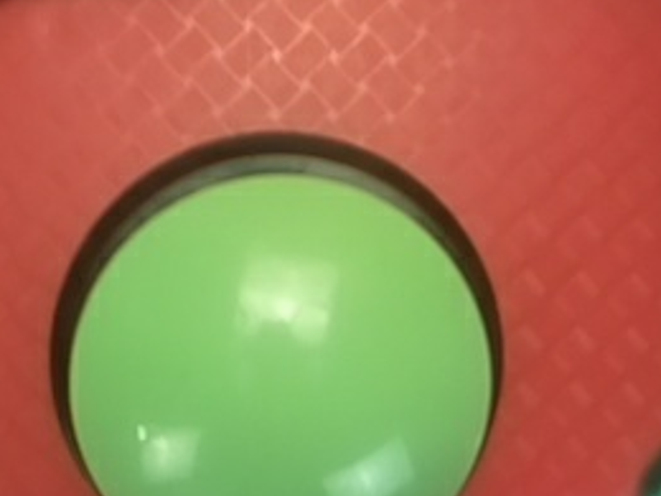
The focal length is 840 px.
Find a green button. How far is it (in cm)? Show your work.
Position in the image: (280, 377)
Endpoints: (68, 365), (495, 385)
Apparent span = sqrt((495 - 68)**2 + (385 - 365)**2) = 427 px
Physical span ~ 7.1 cm
Distance = focal length * physical span / apparent span = 840 * 7.1 / 427 = 14.0 cm
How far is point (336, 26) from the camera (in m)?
0.168
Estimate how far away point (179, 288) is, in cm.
13.7
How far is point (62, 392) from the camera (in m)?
0.147
